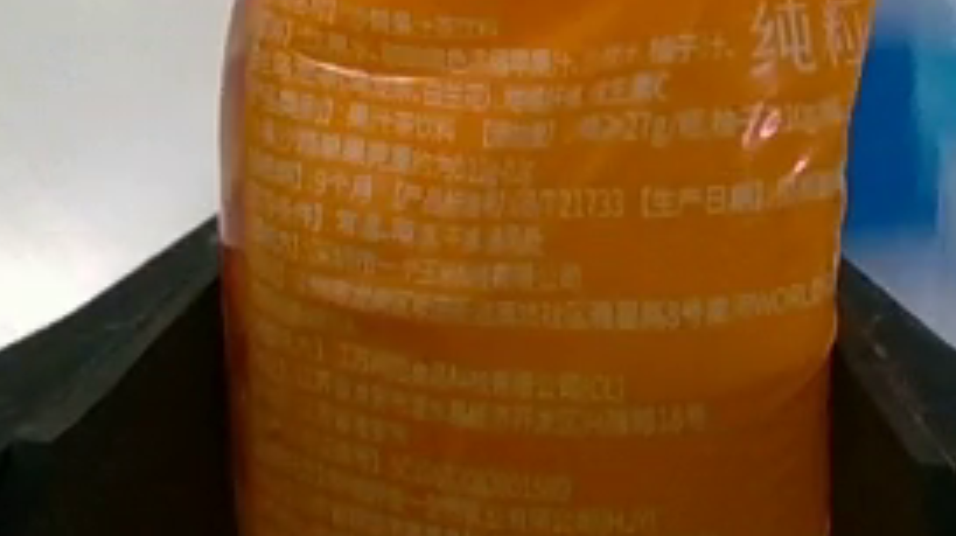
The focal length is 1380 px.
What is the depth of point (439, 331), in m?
0.106
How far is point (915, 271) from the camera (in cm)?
30.7
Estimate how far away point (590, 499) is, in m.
0.100
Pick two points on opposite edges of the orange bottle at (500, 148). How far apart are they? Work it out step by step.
True span ≈ 5.0 cm
Opposite edges: (222, 130), (844, 172)
Span in pixels = √((844 − 222)² + (172 − 130)²) = 623 px
